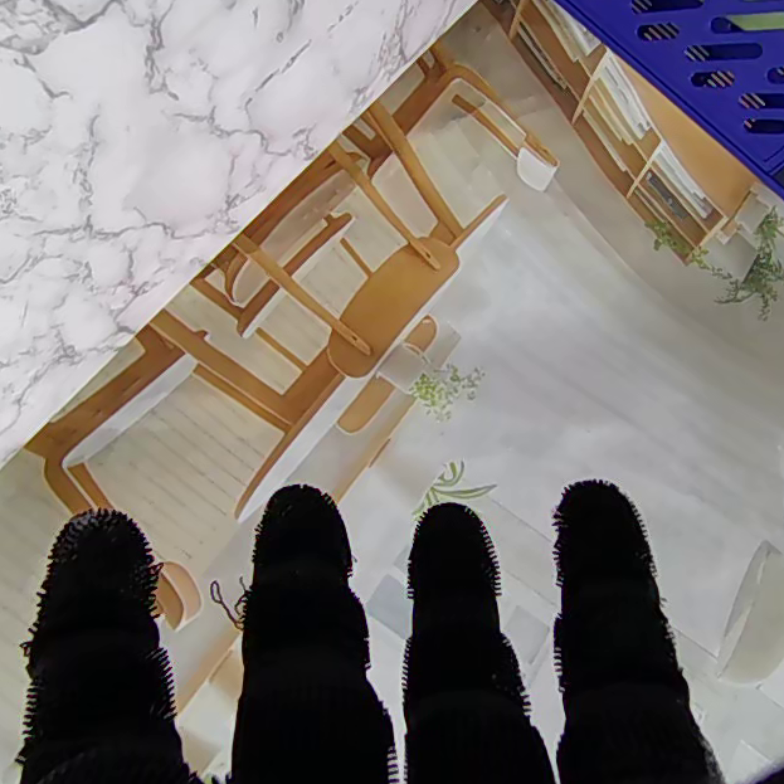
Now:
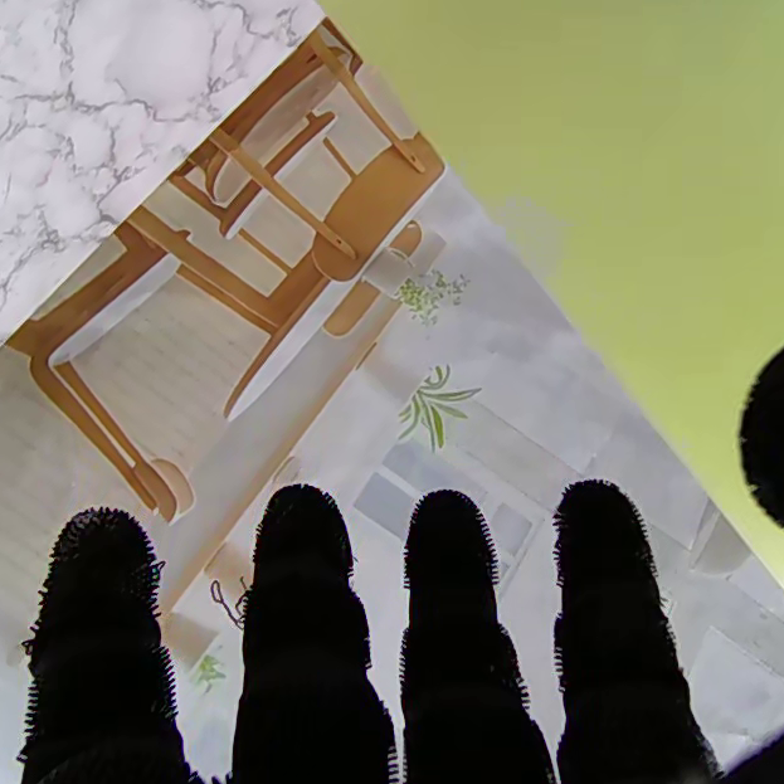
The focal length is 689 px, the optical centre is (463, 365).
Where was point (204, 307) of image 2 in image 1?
[219, 406]
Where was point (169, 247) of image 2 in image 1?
[186, 347]
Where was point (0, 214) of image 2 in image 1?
[16, 338]
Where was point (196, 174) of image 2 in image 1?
[216, 276]
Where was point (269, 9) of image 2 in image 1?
[287, 130]
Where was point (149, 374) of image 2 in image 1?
[161, 474]
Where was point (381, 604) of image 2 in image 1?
hidden
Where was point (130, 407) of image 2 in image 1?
[140, 508]
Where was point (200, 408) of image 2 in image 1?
[211, 508]
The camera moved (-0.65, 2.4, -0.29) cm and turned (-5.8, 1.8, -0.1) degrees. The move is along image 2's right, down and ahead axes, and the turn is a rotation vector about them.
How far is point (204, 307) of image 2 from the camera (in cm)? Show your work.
In image 1: (219, 406)
Lens distortion: small
Corrected for the turn = (219, 406) rotated by (5.8, -1.8, 0.1) degrees = (195, 336)
Disparity in y = 336 - 307 = 29 px
Pixels from centre = 336 - 365 = -29 px
Depth = (focal length · move down - pixels from centre · move ahead) / disparity = (689 · 2.4 - (-29) · (-0.29)) / 29 = (1653.6 - 8.41) / 29 = 1645.19 / 29 = 56.7 cm
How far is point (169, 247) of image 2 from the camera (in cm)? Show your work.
In image 1: (186, 347)
Lens distortion: small
Corrected for the turn = (186, 347) rotated by (5.8, -1.8, 0.1) degrees = (158, 276)
Disparity in y = 276 - 247 = 29 px
Pixels from centre = 276 - 365 = -89 px
Depth = (focal length · move down - pixels from centre · move ahead) / disparity = (689 · 2.4 - (-89) · (-0.29)) / 29 = (1653.6 - 25.81) / 29 = 1627.79 / 29 = 56.1 cm
